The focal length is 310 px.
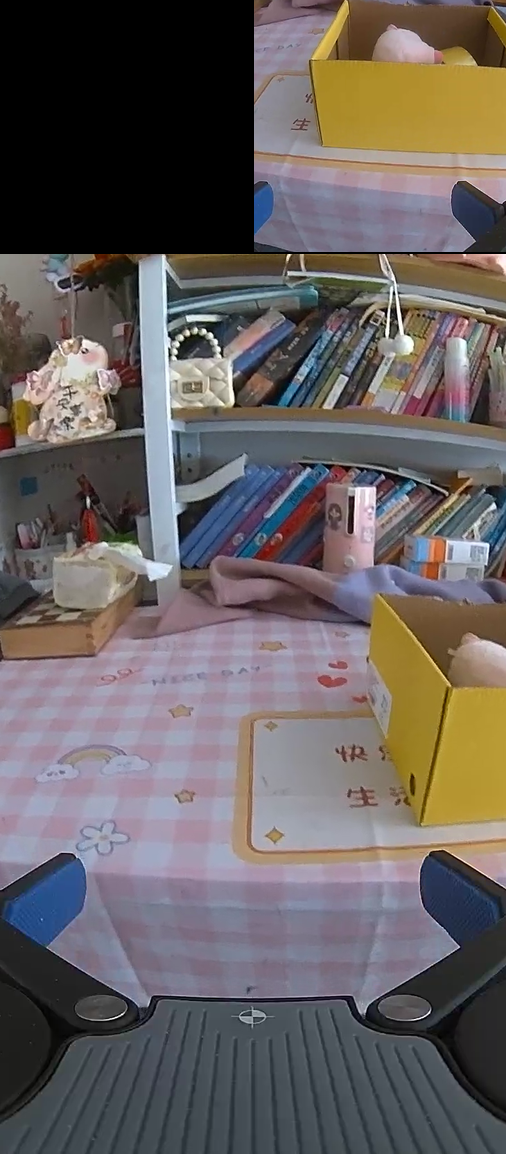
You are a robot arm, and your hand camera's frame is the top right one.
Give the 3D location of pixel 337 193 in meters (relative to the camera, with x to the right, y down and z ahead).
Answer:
(-0.047, 0.076, 0.344)

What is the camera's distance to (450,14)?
1.547 feet

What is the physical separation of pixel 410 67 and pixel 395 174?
4.79 inches

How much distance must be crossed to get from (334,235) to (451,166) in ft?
0.587

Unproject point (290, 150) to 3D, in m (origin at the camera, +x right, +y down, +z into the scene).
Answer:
(-0.110, 0.030, 0.378)

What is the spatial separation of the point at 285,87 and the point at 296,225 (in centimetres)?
22.1

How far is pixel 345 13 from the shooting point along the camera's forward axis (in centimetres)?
45.8

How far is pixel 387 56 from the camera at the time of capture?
0.368 meters

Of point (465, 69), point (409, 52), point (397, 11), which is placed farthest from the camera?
point (397, 11)

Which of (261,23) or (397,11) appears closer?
(397,11)

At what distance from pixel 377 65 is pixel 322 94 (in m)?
0.071

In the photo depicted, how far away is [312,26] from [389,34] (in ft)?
1.185

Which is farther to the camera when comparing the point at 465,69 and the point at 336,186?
the point at 336,186

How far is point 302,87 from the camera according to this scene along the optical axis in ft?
1.609

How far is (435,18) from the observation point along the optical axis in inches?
18.79

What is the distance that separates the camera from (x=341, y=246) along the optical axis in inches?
16.48

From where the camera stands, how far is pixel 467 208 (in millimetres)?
121

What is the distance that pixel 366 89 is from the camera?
32.2cm

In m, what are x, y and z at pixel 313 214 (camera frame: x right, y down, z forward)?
(-0.082, 0.111, 0.375)

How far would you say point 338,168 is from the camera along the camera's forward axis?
0.356m

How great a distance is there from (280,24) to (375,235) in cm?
55.6

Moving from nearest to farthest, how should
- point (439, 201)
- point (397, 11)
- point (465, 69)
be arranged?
point (465, 69) < point (439, 201) < point (397, 11)

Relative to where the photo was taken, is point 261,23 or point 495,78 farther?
point 261,23
